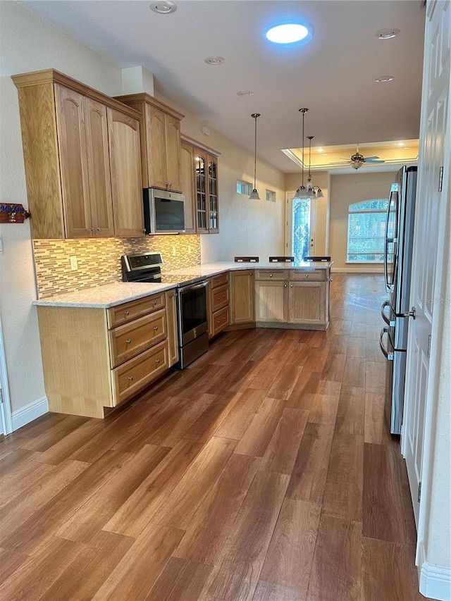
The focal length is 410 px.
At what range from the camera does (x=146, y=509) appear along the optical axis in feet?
6.70

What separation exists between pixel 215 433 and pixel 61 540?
3.91 feet

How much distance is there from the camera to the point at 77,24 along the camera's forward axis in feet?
9.82

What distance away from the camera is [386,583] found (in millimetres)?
1580

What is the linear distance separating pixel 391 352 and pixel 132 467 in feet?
6.00

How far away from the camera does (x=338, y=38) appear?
127 inches

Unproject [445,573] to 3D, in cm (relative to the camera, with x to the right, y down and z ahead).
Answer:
(82, 101, 150)

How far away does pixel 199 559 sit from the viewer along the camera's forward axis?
1727 mm

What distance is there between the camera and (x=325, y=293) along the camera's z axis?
5.35m

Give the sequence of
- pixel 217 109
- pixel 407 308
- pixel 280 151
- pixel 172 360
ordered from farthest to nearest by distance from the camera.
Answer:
pixel 280 151 → pixel 217 109 → pixel 172 360 → pixel 407 308

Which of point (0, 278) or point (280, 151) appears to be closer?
point (0, 278)

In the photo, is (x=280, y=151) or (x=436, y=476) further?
(x=280, y=151)

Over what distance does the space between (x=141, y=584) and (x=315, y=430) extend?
1559 mm

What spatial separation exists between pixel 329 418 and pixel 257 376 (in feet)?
3.32

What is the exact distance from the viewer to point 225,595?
155cm

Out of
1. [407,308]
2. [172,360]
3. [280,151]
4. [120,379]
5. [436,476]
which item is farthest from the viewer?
[280,151]

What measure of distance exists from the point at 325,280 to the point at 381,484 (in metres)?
3.34

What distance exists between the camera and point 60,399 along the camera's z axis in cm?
314

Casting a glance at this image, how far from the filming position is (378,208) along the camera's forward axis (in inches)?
460

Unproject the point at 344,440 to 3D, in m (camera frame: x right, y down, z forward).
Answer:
(0.79, 0.93, 2.68)

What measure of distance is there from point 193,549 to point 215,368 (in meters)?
2.36

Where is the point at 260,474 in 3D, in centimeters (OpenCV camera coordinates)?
(20, 100, 233)

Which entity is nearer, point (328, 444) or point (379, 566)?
point (379, 566)
